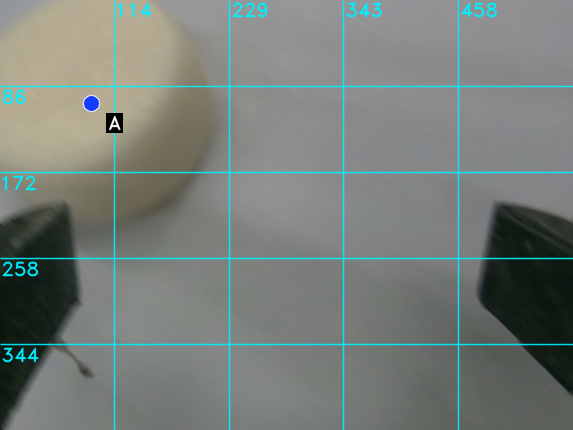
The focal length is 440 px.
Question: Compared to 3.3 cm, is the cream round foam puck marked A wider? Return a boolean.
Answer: true

